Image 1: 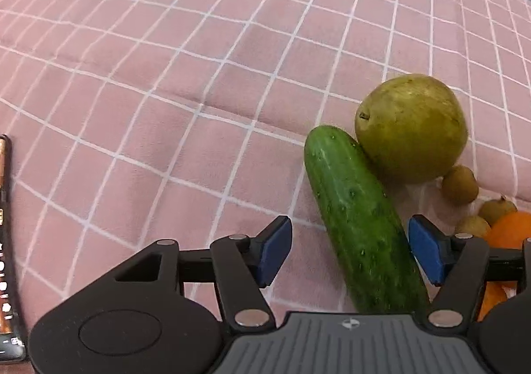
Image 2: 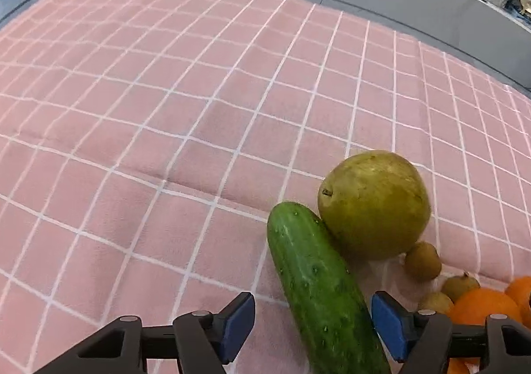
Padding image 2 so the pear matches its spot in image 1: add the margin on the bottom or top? bottom
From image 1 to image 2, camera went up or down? up
